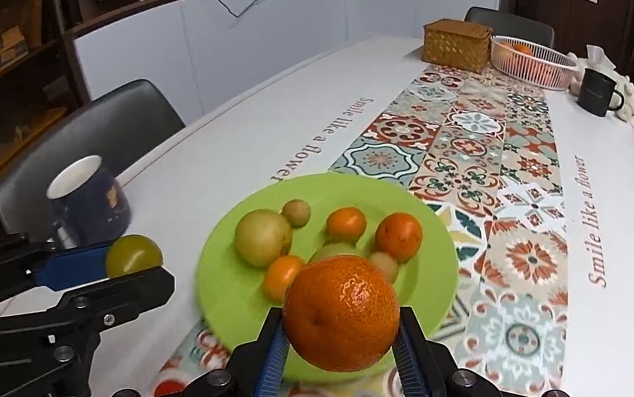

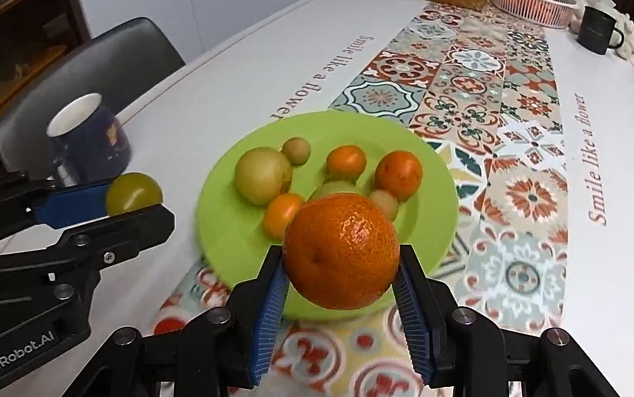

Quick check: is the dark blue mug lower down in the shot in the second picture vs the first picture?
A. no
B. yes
A
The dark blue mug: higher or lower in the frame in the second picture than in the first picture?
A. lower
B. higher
B
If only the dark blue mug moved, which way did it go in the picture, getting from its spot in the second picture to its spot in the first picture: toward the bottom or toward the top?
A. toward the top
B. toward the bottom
B
